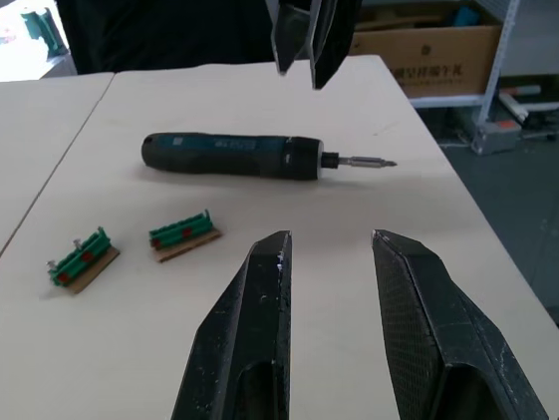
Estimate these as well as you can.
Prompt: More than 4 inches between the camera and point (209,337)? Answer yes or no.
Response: No

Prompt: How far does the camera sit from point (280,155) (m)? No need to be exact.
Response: 0.34 metres

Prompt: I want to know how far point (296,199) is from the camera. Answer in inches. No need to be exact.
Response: 14 inches

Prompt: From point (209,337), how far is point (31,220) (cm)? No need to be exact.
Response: 36 centimetres

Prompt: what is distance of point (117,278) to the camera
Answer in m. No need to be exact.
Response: 0.29 metres

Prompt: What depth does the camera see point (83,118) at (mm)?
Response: 513 millimetres

